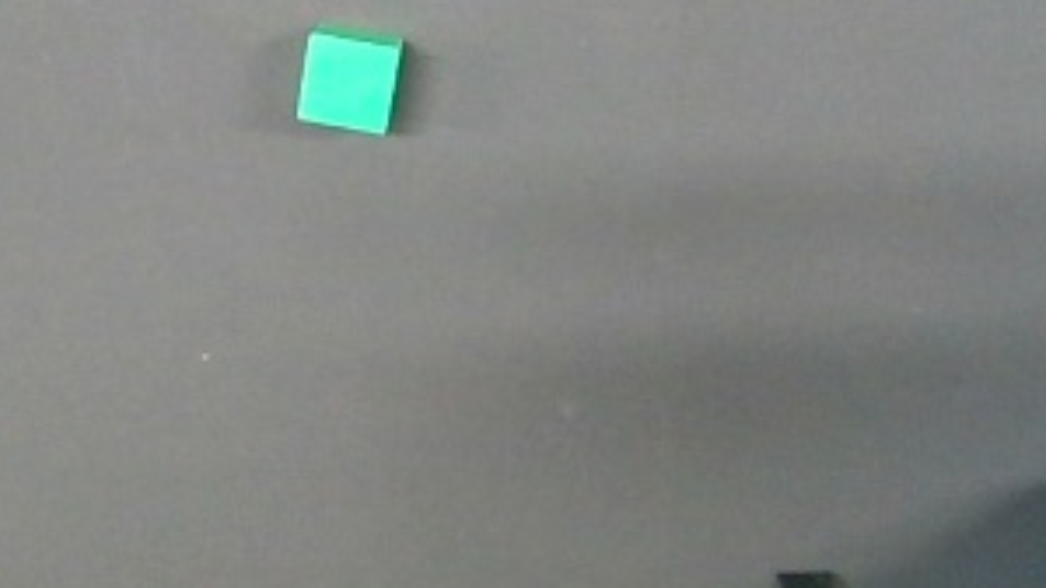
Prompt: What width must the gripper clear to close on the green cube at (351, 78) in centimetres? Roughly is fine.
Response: 4 centimeters.

